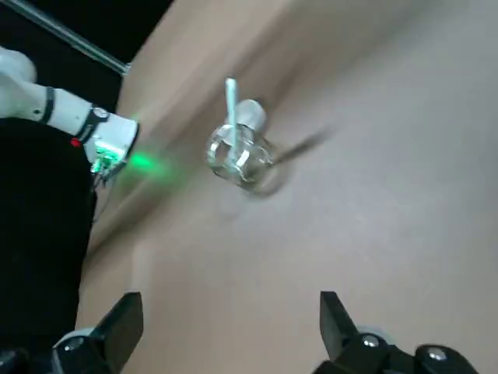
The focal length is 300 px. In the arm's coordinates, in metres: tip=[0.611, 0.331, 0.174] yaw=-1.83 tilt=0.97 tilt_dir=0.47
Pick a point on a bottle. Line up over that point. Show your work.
Bottle: pixel (237, 159)
Where the gripper would land: (379, 324)
Error right in the image ≈ -0.124 m
Error up in the image ≈ 0.212 m
Image right, in the arm's axes = (cos(yaw), sin(yaw)) = (cos(-1.83), sin(-1.83)) = (-0.256, -0.967)
Image up, in the arm's axes = (-sin(yaw), cos(yaw)) = (0.967, -0.256)
Move = error right × image right + error up × image up = -0.124 × (-0.256, -0.967) + 0.212 × (0.967, -0.256) = (0.237, 0.066) m
New position = tip + move = (0.611, 0.331) + (0.237, 0.066) = (0.848, 0.397) m
Length of the move = √(0.237² + 0.066²) = 0.246 m
Lined up to begin with (within 0.02 m)? 0.246 ≥ 0.02, so no
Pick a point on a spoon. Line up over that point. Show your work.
Spoon: pixel (230, 102)
Where the gripper would land: (379, 324)
Error right in the image ≈ -0.090 m
Error up in the image ≈ 0.263 m
Image right, in the arm's axes = (cos(yaw), sin(yaw)) = (cos(-1.83), sin(-1.83)) = (-0.256, -0.967)
Image up, in the arm's axes = (-sin(yaw), cos(yaw)) = (0.967, -0.256)
Move = error right × image right + error up × image up = -0.090 × (-0.256, -0.967) + 0.263 × (0.967, -0.256) = (0.277, 0.020) m
New position = tip + move = (0.611, 0.331) + (0.277, 0.020) = (0.888, 0.351) m
Length of the move = √(0.277² + 0.020²) = 0.278 m
Lined up to begin with (within 0.02 m)? 0.278 ≥ 0.02, so no
